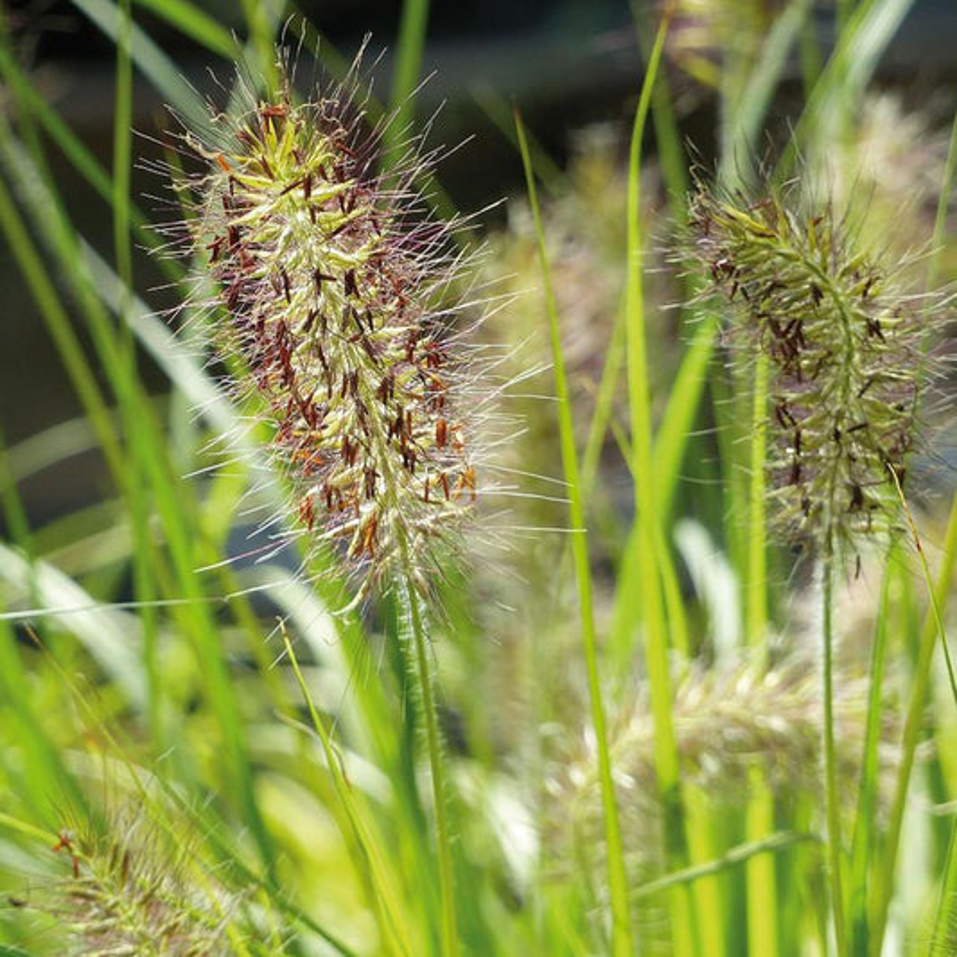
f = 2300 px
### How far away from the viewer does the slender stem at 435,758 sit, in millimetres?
368 mm

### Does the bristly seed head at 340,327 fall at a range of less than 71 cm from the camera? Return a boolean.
true

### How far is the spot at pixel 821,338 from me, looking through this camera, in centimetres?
38.2 cm

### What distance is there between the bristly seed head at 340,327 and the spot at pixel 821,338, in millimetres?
81 mm

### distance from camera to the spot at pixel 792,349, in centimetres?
37.6 cm

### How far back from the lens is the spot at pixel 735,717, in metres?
0.489 m

